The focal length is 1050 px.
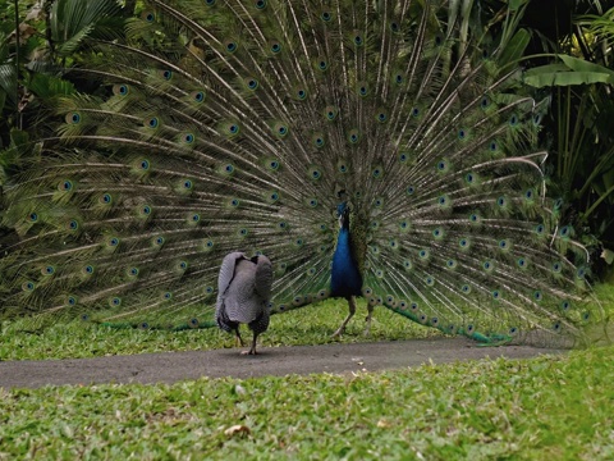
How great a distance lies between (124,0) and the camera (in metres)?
12.8

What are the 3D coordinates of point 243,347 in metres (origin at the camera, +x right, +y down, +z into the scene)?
(-0.51, 0.95, 8.54)

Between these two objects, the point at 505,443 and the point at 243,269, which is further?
the point at 243,269

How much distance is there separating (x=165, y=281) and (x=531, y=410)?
445 cm

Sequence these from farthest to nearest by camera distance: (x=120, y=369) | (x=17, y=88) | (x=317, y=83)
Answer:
(x=17, y=88) > (x=317, y=83) > (x=120, y=369)

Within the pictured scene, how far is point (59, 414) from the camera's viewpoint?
18.7ft

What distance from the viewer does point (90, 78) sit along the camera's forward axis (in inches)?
375

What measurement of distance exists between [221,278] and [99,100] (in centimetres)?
233

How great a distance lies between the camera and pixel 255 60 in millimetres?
9124

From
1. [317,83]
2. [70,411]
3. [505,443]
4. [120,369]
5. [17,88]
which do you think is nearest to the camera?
[505,443]

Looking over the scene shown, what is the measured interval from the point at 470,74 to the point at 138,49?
287 cm

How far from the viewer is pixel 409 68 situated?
9.04 m

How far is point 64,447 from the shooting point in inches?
195

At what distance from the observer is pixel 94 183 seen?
910 centimetres

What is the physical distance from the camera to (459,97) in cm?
893

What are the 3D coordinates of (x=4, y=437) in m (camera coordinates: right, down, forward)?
(-1.48, 1.01, 5.21)

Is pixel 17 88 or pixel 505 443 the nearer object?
pixel 505 443

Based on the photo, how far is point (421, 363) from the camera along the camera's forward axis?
24.7ft

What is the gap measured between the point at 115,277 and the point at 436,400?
13.9ft

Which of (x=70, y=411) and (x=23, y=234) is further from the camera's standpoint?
(x=23, y=234)

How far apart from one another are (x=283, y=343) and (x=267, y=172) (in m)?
1.46

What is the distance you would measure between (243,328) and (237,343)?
102 cm

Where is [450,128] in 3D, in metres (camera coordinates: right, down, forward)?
(1.22, -0.86, 8.89)
